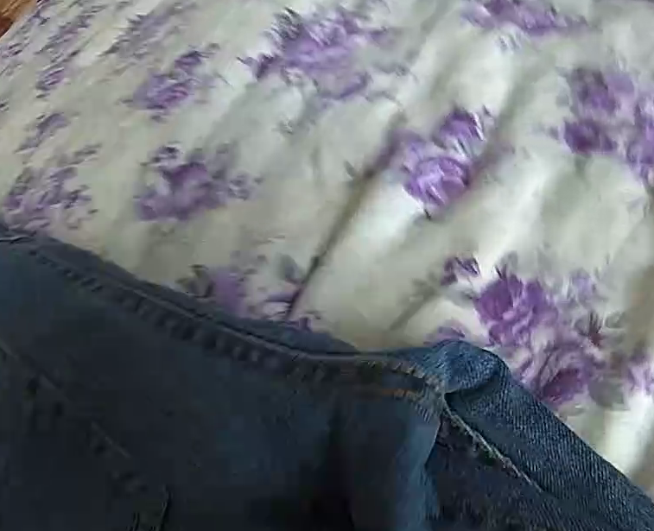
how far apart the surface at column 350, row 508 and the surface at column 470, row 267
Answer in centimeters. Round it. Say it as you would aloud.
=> Eight centimetres
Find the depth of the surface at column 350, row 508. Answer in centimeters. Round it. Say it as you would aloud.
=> Ten centimetres
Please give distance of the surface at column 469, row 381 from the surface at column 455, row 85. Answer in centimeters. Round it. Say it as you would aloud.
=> Fourteen centimetres
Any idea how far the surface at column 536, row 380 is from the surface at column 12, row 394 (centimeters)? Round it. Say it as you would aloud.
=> Fifteen centimetres
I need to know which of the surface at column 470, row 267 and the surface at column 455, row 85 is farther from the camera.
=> The surface at column 455, row 85
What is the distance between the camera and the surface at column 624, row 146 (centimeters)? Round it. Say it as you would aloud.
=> Sixteen centimetres
